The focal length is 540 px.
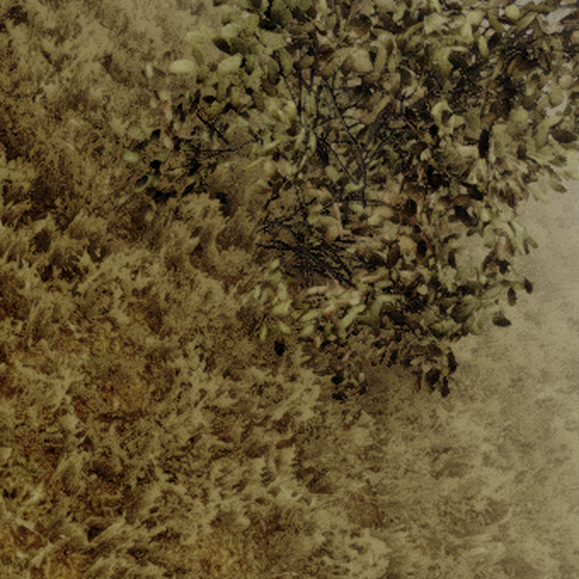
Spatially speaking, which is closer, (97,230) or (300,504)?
(300,504)

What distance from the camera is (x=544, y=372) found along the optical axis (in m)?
7.94

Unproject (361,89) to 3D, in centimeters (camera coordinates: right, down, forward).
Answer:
(46, -130, 400)

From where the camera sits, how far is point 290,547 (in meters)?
3.59

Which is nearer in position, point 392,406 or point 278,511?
point 278,511

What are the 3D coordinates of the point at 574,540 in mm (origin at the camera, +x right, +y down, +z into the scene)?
(2844, 2549, 5398)

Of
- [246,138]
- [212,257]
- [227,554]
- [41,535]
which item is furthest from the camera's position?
[246,138]

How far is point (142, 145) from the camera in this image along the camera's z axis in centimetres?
380

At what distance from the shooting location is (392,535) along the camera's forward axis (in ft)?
13.9

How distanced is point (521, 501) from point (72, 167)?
198 inches

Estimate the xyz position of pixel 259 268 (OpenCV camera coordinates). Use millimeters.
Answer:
(-292, -155, 5039)

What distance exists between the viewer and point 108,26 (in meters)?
5.71

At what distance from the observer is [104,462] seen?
10.5 feet

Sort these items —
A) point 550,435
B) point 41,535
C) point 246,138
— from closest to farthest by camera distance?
point 41,535 < point 246,138 < point 550,435

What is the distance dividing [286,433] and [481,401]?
2402mm

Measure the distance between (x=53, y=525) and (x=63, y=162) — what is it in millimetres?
2634

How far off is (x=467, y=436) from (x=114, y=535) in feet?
11.2

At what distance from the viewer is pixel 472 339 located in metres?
6.17

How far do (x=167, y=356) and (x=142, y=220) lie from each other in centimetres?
138

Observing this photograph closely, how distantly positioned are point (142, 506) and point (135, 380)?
1.02 meters

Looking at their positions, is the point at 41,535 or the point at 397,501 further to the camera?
the point at 397,501

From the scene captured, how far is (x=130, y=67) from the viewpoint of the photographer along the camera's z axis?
579cm

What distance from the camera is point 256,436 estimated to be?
13.1 feet
